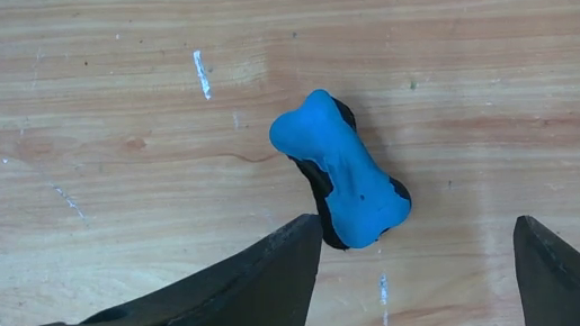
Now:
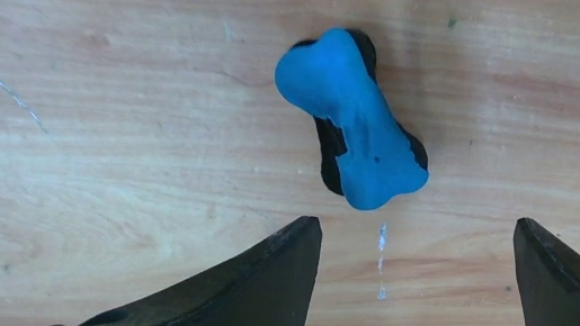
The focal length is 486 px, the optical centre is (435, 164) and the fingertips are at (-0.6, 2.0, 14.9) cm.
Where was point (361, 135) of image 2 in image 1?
[345, 175]
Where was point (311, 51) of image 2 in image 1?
[297, 112]
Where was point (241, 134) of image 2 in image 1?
[248, 204]
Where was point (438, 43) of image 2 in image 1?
[405, 102]
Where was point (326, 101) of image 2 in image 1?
[313, 151]
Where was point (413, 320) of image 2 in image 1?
out of view
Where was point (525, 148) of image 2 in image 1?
[501, 181]
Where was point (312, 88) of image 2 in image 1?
[301, 142]
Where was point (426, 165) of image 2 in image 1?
[408, 199]
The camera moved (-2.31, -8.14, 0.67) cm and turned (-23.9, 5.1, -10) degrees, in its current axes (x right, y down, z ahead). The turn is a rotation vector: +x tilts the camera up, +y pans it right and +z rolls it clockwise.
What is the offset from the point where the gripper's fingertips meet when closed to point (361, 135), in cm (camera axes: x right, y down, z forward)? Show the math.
In image 1: (345, 175)
Lens distortion: small
Corrected for the turn = (345, 175) rotated by (23.9, -5.1, 10) degrees = (307, -62)
Parallax in y = -62 - 135 = -197 px
Pixels from centre = -62 - 164 = -226 px
Depth = (focal length * move down - pixels from centre * move ahead) / parallax = (486 * (-8.14) - (-226) * 0.67) / (-197) = (-3956.04 - (-151.42)) / (-197) = -3804.62 / (-197) = 19.3 cm
Right of the camera = (x - centre x) * depth / focal length = (361 - 435) * 19.3 / 486 = -2.9 cm
Down from the camera = (y - centre y) * depth / focal length = (135 - 164) * 19.3 / 486 = -1.2 cm
From the fingertips = (right, down, depth) - fingertips = (-2.9, -1.2, 19.3) - (-0.6, 2.0, 14.9) = (-2.3, -3.2, 4.4) cm
Would the fingertips close on that exact spot? no
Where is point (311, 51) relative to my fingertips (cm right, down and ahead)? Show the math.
In image 1: (297, 112)
Lens distortion: small
Corrected for the turn = (297, 112) rotated by (23.9, -5.1, 10) degrees = (255, -156)
Parallax in y = -156 - 51 = -207 px
Pixels from centre = -156 - 164 = -320 px
Depth = (focal length * move down - pixels from centre * move ahead) / parallax = (486 * (-8.14) - (-320) * 0.67) / (-207) = (-3956.04 - (-214.4)) / (-207) = -3741.64 / (-207) = 18.1 cm
Right of the camera = (x - centre x) * depth / focal length = (311 - 435) * 18.1 / 486 = -4.6 cm
Down from the camera = (y - centre y) * depth / focal length = (51 - 164) * 18.1 / 486 = -4.2 cm
From the fingertips = (right, down, depth) - fingertips = (-4.6, -4.2, 18.1) - (-0.6, 2.0, 14.9) = (-4.0, -6.2, 3.2) cm
Would the fingertips close on that exact spot? no
